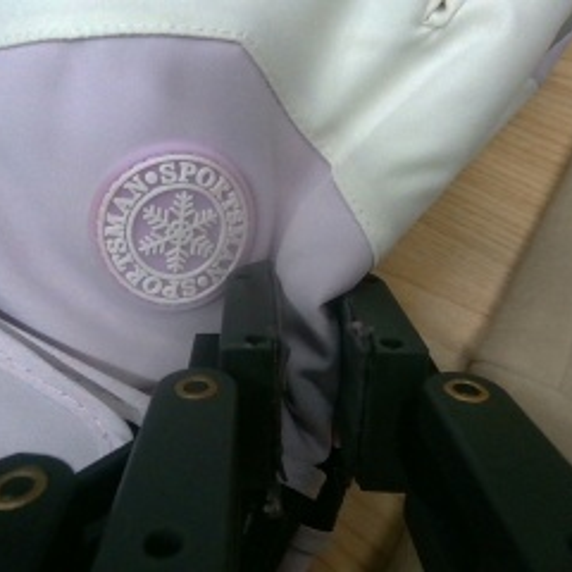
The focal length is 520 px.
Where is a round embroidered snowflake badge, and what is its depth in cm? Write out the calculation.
Position in the image: (175, 208)
Edges: (126, 285), (220, 164)
Span in pixels = √((220 - 126)² + (285 - 164)²) = 153 px
Actual span ≈ 2.6 cm
Distance = focal length · actual span / span in pixels = 520 · 2.6 / 153 = 8.8 cm
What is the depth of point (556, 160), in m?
0.144
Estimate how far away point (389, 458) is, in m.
0.080
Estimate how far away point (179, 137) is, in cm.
8.4
